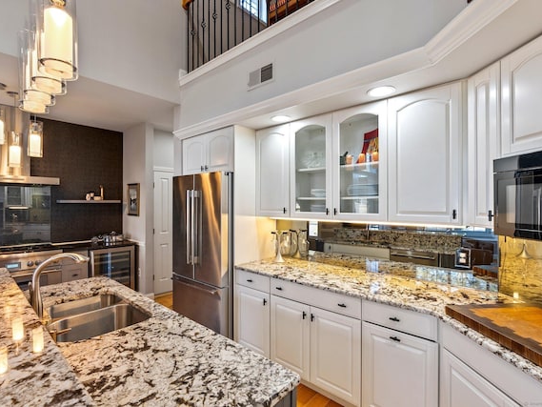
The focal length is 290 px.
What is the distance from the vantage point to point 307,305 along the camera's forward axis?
2220mm

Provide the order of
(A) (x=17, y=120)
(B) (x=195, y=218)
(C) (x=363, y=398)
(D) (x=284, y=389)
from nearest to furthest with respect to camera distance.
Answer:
(D) (x=284, y=389)
(C) (x=363, y=398)
(B) (x=195, y=218)
(A) (x=17, y=120)

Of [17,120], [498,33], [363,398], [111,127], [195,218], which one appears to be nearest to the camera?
[498,33]

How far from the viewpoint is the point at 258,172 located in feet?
9.80

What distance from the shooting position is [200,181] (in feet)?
9.66

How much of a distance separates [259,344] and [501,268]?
6.35ft

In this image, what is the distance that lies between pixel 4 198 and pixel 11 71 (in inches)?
76.7

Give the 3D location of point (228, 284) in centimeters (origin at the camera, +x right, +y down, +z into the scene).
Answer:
(-42, 79, 283)

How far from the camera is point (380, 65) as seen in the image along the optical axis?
178 cm

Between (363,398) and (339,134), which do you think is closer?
(363,398)

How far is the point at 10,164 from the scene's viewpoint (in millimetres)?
2905

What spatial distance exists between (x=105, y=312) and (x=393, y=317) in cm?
174

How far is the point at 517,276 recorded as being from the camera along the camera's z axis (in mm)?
1789

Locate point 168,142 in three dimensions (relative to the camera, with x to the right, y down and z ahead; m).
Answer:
(-1.71, -1.01, 4.80)

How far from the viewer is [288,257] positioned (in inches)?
121

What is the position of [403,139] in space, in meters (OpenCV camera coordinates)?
(0.93, -0.45, 2.03)

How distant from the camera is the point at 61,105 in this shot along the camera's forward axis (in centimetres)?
363

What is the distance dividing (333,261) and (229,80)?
2.04m

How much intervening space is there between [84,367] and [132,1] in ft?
11.4

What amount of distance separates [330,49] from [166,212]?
144 inches

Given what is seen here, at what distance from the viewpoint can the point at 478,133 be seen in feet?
5.60

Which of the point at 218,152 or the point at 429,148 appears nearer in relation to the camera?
the point at 429,148
